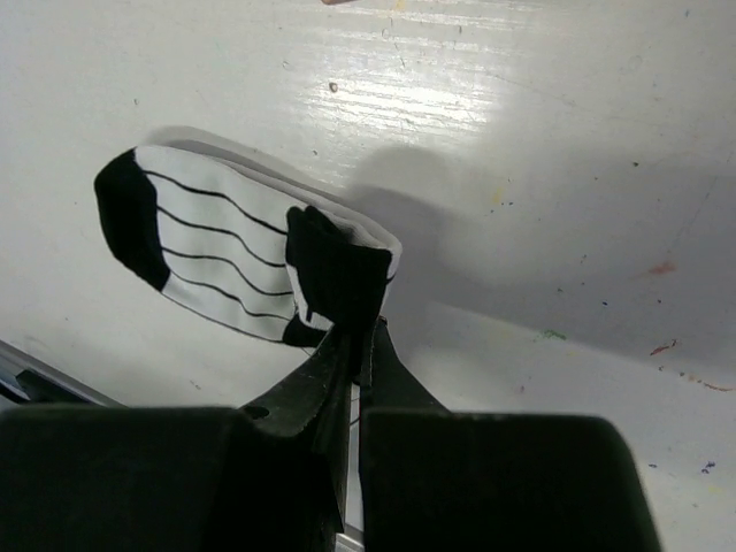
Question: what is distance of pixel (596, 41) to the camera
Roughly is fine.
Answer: 98 mm

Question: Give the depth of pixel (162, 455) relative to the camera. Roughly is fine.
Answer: 32 mm

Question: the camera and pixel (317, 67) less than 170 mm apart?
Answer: yes

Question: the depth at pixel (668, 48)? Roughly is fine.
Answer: 93 mm

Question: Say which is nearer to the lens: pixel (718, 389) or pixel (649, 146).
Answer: pixel (649, 146)

